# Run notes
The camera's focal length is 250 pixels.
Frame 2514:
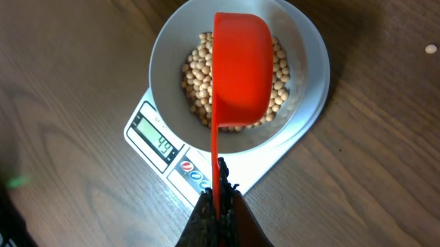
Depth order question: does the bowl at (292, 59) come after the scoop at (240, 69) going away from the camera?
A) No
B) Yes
B
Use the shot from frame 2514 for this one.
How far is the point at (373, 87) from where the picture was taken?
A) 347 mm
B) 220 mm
B
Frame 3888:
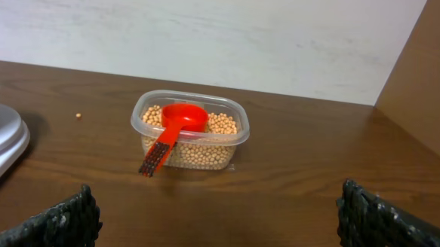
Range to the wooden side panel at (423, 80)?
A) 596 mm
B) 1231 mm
A
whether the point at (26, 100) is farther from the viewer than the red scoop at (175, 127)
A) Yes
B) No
A
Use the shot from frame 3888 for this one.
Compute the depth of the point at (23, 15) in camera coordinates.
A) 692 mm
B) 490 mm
B
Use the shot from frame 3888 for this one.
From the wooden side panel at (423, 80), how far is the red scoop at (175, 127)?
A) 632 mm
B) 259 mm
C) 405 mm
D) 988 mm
A
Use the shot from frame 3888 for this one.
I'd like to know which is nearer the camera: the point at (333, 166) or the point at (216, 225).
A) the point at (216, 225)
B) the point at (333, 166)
A
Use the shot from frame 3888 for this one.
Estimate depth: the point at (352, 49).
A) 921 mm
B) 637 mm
B
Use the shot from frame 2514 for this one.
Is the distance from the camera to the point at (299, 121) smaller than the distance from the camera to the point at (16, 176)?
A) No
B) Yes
B
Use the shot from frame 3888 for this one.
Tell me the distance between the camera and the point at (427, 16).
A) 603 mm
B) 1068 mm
A
